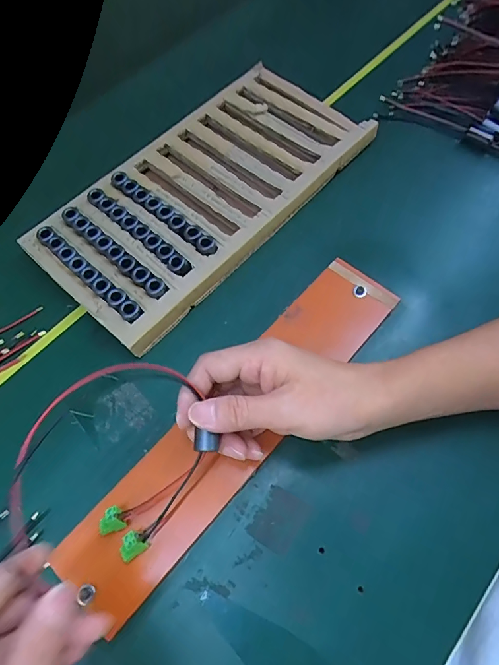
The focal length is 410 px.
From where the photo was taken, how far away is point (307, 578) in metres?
0.293

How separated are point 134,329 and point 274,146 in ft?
0.846

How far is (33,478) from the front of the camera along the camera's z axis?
325mm

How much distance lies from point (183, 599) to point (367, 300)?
11.08 inches

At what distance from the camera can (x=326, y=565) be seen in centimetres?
29.6

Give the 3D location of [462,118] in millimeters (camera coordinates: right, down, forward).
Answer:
(249, -250, 478)

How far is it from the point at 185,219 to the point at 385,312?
210mm

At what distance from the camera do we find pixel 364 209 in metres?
0.451

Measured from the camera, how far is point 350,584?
11.41 inches

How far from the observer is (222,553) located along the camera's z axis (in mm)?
298

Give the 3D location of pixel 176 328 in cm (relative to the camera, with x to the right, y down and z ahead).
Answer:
(-6.8, -0.3, 38.4)

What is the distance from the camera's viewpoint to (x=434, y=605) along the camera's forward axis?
0.275 meters

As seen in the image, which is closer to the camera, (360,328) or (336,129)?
(360,328)

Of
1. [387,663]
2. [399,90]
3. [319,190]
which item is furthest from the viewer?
[399,90]

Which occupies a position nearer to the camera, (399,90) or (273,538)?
(273,538)

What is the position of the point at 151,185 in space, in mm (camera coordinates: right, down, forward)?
(-102, -153, 427)

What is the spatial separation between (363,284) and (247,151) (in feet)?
0.693

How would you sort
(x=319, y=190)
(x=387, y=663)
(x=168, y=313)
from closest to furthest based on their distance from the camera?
(x=387, y=663) < (x=168, y=313) < (x=319, y=190)

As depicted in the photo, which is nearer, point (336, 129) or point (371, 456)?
point (371, 456)

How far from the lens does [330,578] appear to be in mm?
293

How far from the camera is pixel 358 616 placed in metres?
0.281

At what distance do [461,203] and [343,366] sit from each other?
27.7 centimetres

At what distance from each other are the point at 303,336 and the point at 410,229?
18.3 cm
